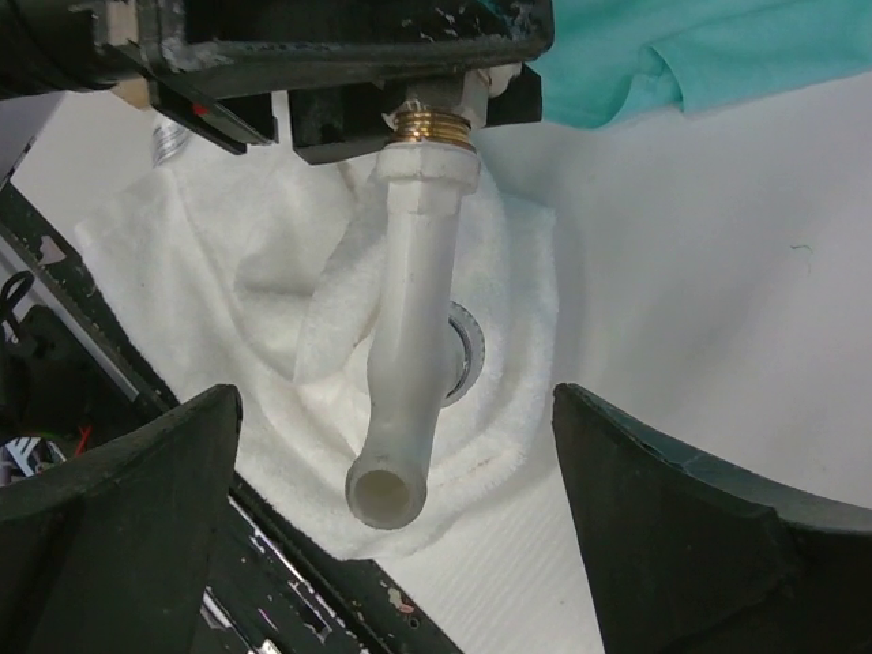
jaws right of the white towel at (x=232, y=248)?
Yes
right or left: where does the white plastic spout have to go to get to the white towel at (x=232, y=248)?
left
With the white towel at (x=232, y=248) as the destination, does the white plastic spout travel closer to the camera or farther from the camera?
farther
